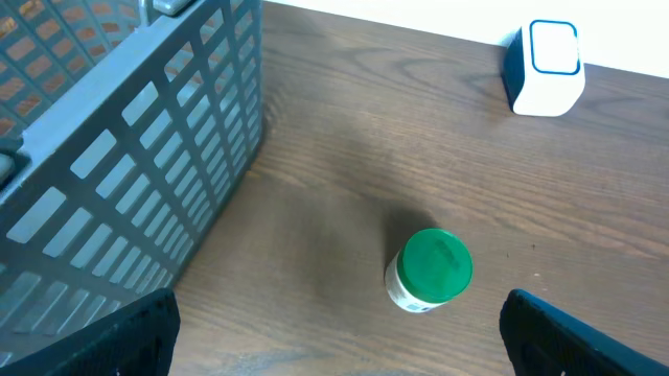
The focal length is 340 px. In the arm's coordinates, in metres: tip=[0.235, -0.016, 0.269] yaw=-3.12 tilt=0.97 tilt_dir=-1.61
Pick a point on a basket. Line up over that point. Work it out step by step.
Basket: pixel (138, 137)
Spot straight below the gripper: (310, 357)
Gap right in the picture: about -0.107 m
Gap up in the picture: about 0.099 m
Picture right, in the arm's axes = (cos(yaw), sin(yaw)) = (cos(-3.12), sin(-3.12)) = (-1.000, -0.022)
Picture up, in the arm's axes = (-sin(yaw), cos(yaw)) = (0.022, -1.000)
Move = gap right * picture right + gap up * picture up = -0.107 * (-1.000, -0.022) + 0.099 * (0.022, -1.000) = (0.109, -0.097) m
New position = tip + move = (0.235, -0.016) + (0.109, -0.097) = (0.344, -0.113) m
Distance to move = sqrt(0.109^2 + (-0.097)^2) = 0.146 m
Lined up before moving (within 0.02 m)? 0.146 >= 0.02, so no
